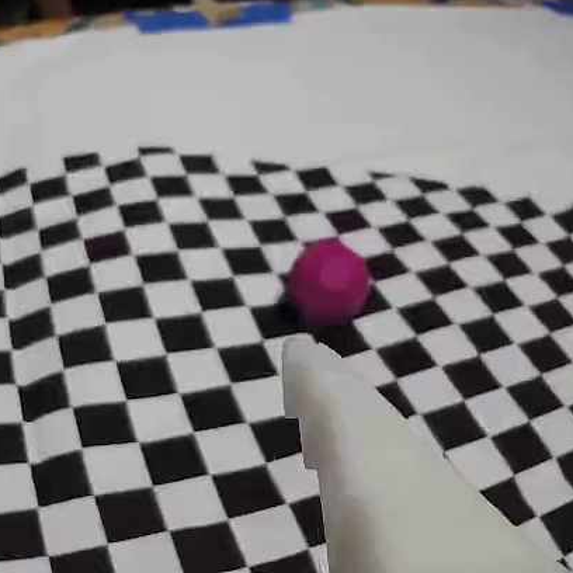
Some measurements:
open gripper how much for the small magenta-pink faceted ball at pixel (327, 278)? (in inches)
1.3 in wide.
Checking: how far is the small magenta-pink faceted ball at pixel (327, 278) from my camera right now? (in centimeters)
It's roughly 29.9 cm from the lens.
